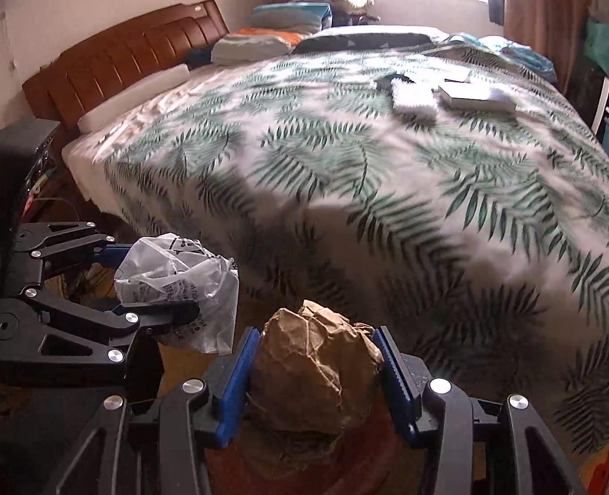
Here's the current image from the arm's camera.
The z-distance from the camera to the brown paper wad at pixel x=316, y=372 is 87 mm.
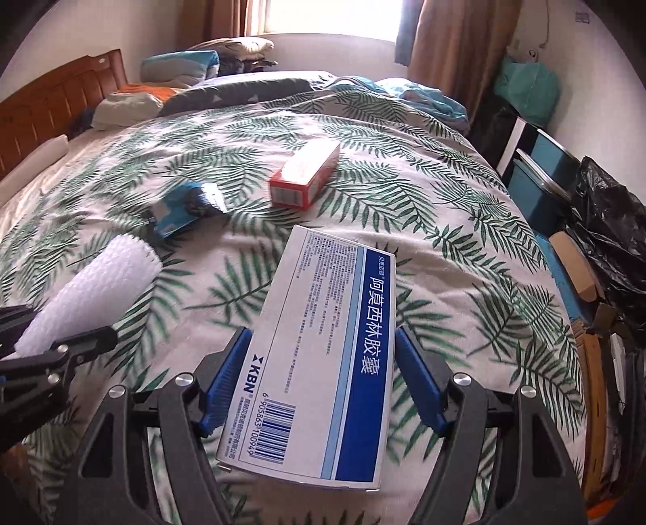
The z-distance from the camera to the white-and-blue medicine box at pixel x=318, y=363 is 100 mm.
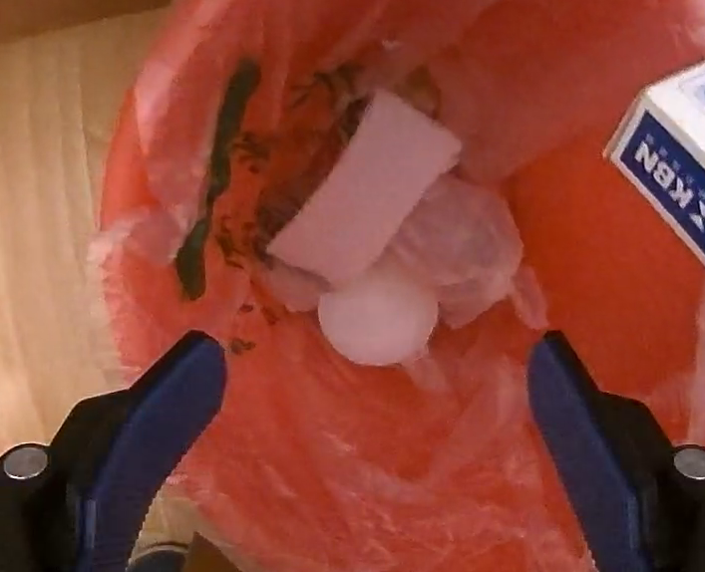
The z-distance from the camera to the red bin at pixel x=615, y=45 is 254 mm.
